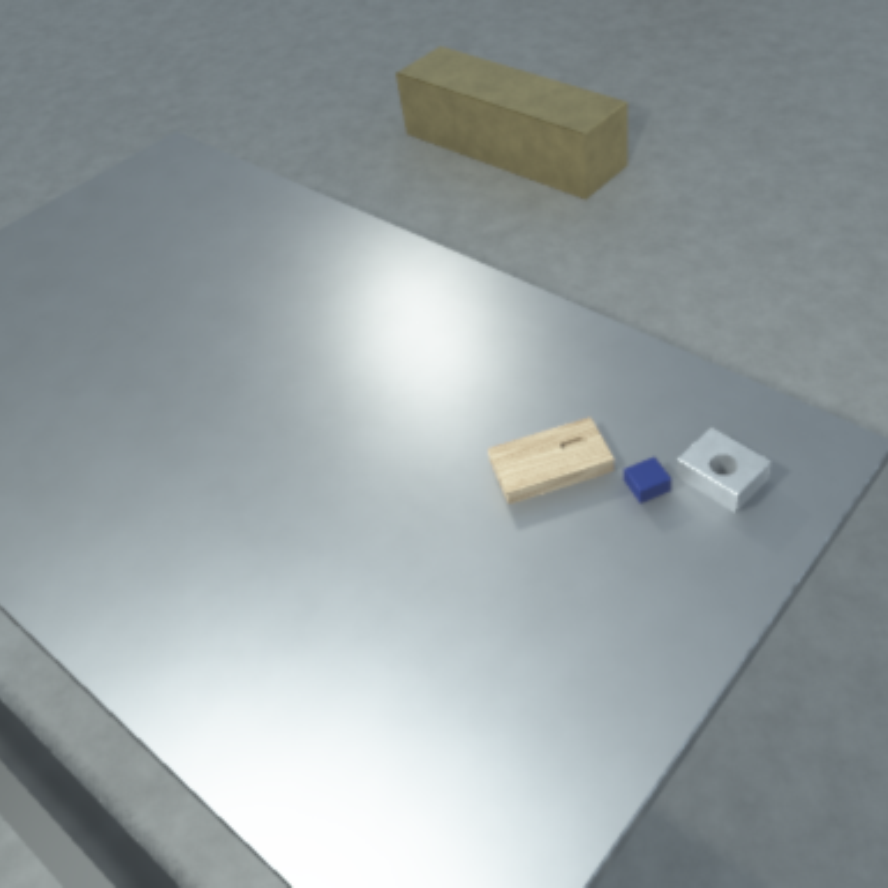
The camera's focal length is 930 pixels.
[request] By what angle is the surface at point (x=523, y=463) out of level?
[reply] roughly 0°
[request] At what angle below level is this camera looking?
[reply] roughly 47°
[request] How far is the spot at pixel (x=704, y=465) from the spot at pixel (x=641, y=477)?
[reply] roughly 61 mm
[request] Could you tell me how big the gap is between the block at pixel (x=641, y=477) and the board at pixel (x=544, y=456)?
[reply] roughly 16 mm
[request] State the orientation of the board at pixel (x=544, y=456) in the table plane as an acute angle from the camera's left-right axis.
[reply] roughly 16°
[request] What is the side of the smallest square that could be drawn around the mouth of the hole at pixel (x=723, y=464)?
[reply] roughly 27 mm
